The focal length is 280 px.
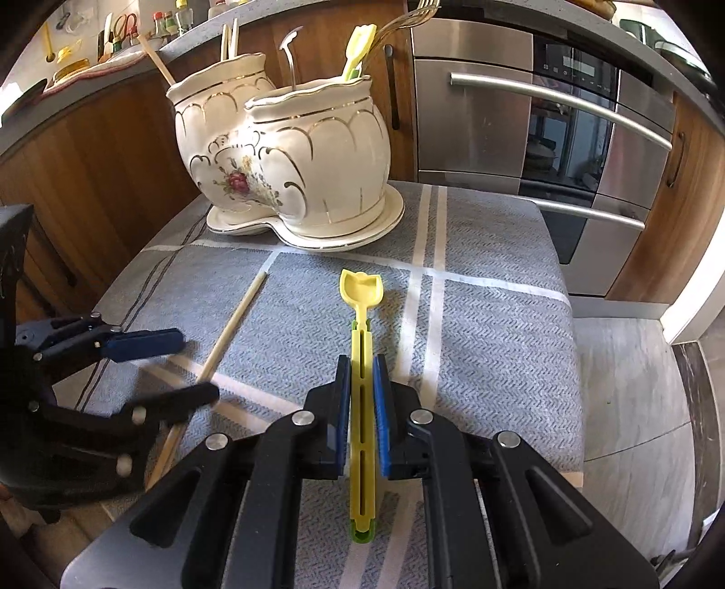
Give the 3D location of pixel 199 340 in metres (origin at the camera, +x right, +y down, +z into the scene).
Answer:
(-0.108, 0.030, 0.164)

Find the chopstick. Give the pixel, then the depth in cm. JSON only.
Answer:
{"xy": [231, 326], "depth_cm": 16.9}

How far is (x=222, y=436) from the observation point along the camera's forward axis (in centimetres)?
6.7

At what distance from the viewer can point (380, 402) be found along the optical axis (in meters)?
0.088

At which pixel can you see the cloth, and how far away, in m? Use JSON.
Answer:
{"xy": [490, 345], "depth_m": 0.139}

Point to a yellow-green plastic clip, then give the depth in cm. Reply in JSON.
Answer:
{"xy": [361, 363], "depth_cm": 12.6}

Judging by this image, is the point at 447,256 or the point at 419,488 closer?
the point at 419,488

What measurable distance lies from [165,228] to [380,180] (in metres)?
0.289

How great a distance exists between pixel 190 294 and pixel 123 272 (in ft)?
0.488

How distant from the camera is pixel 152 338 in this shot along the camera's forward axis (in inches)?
5.50

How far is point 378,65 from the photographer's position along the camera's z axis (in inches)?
12.83

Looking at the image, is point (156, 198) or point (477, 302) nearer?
point (477, 302)

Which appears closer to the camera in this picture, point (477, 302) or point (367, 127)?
point (367, 127)

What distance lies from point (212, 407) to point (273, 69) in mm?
499

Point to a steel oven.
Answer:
(544, 136)

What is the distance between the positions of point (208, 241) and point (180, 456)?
201 mm

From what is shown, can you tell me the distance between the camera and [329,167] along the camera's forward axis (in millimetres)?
139

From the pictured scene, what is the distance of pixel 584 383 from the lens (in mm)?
547

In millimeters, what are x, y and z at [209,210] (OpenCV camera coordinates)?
(-177, -102, 285)

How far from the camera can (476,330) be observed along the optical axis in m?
0.147

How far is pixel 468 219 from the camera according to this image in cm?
21.2
